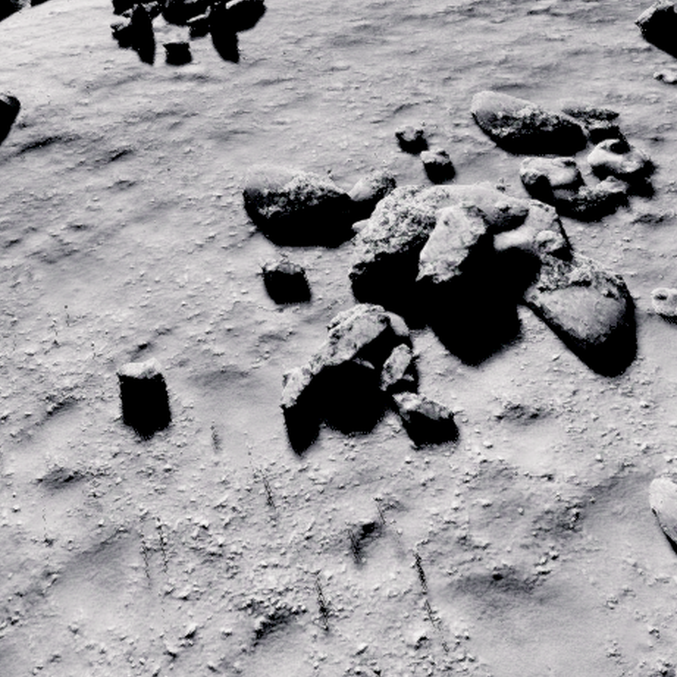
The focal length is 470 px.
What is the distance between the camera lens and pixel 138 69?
11.6m

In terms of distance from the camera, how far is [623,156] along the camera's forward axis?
28.0 feet

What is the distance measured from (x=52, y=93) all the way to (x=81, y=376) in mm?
8954

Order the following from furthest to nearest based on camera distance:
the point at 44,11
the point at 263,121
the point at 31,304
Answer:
the point at 44,11
the point at 263,121
the point at 31,304

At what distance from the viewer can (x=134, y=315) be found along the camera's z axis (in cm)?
723

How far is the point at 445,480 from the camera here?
18.4 ft

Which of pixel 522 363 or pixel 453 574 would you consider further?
pixel 522 363

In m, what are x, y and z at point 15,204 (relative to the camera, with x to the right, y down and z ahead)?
(-6.57, -2.71, 8.98)

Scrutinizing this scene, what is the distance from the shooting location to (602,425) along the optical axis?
235 inches

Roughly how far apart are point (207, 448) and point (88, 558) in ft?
6.01

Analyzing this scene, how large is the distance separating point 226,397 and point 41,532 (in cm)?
277

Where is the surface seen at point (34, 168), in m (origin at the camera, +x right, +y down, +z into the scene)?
(-6.59, -3.68, 9.59)

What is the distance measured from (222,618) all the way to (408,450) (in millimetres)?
2797

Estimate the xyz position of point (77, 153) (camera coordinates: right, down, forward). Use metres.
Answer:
(-5.73, -4.04, 9.77)

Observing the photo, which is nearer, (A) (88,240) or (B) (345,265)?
(B) (345,265)

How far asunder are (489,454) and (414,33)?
1051 centimetres

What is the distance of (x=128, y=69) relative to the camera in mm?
11635

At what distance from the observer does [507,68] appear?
10429 mm

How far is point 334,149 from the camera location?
9.22m

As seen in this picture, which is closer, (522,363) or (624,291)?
(522,363)

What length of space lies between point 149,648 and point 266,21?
46.3 ft

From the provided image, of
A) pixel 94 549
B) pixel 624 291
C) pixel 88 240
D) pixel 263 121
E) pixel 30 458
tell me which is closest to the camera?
pixel 94 549

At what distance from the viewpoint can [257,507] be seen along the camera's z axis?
5561mm
